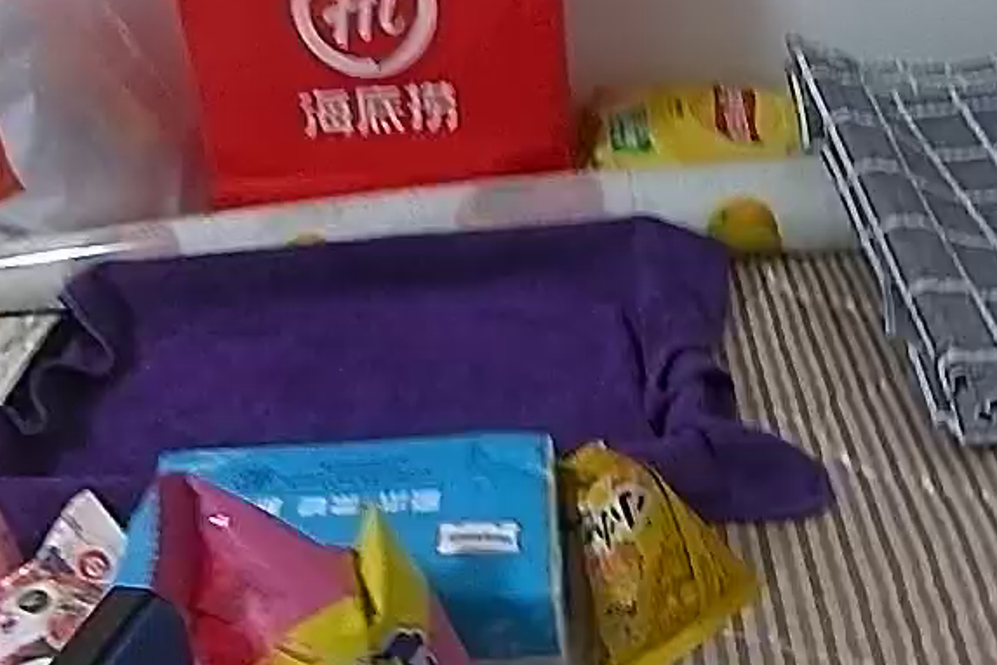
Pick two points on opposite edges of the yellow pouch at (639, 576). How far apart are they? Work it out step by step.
True size ≈ 8.2 cm
Edges: (564, 463), (689, 652)
Size in pixels = √((689 - 564)² + (652 - 463)²) = 227 px
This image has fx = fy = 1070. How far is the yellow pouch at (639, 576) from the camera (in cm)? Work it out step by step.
Depth = focal length · true size / size in pixels = 1070 · 8.2 / 227 = 38.7 cm
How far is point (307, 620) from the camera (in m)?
0.266
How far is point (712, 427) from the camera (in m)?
0.427
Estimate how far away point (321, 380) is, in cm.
52.1
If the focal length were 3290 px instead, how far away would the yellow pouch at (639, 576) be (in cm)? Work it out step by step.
Depth = focal length · true size / size in pixels = 3290 · 8.2 / 227 = 118.8 cm
